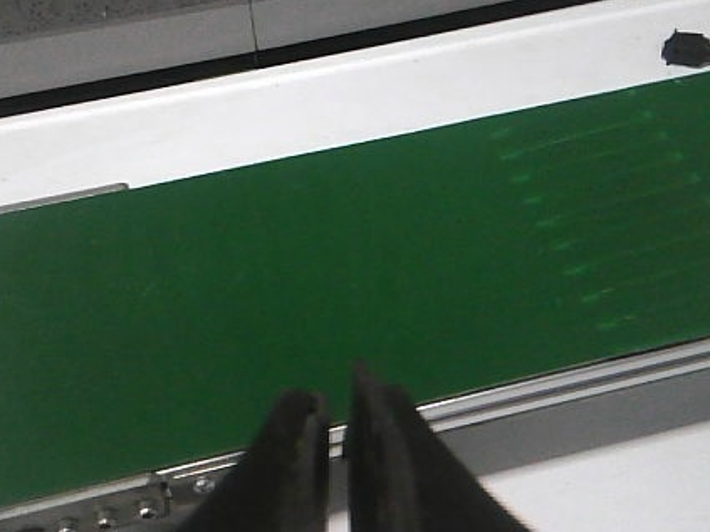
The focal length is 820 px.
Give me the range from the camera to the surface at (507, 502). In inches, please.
about 14.1 in

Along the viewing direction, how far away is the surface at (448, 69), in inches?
about 21.7 in

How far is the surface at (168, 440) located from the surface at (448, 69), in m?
about 0.342 m

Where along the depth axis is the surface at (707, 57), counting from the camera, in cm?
about 53.6 cm

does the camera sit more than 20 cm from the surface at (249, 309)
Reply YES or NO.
YES

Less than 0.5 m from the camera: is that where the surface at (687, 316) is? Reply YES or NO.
YES

